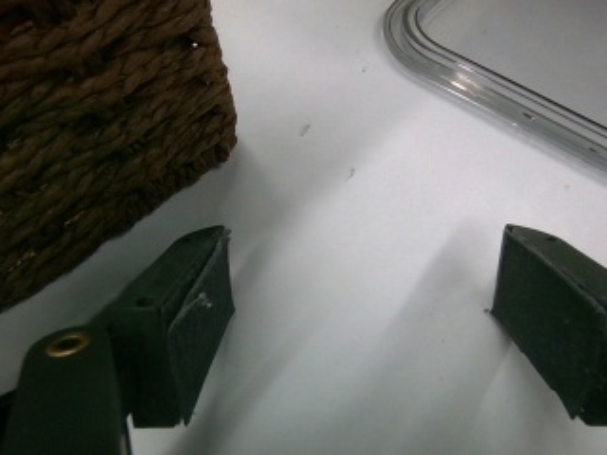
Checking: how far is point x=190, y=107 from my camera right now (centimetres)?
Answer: ~10.3 centimetres
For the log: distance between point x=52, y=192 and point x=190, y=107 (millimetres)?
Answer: ~37 millimetres
